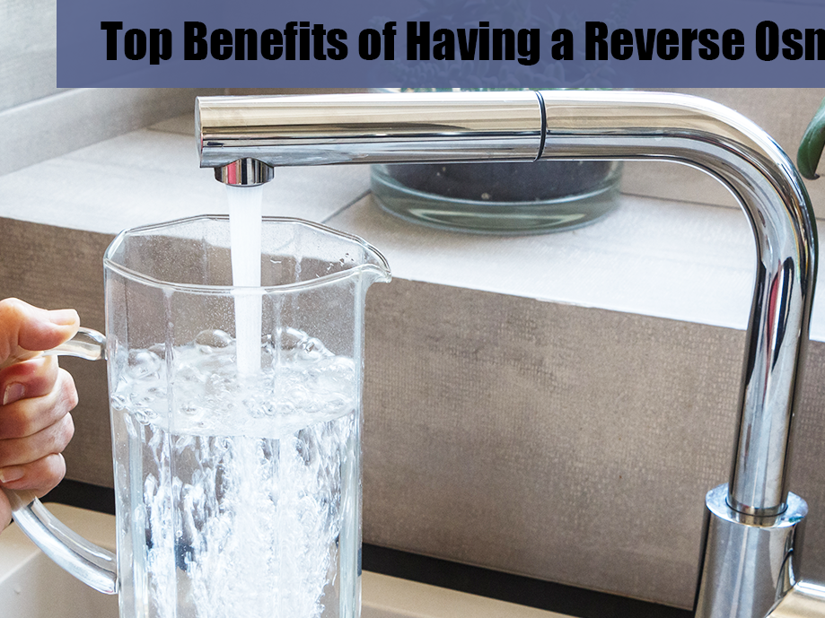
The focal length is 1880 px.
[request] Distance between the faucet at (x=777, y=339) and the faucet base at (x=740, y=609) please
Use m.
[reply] About 0.136 meters.
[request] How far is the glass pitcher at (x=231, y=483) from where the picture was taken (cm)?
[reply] Looks like 72.8 centimeters.
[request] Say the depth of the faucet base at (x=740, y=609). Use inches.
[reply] 34.2 inches.
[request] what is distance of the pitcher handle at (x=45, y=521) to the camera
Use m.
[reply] The depth is 0.810 meters.
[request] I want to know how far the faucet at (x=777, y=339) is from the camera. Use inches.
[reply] Depth: 31.8 inches.
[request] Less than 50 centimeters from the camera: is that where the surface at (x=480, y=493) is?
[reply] nope
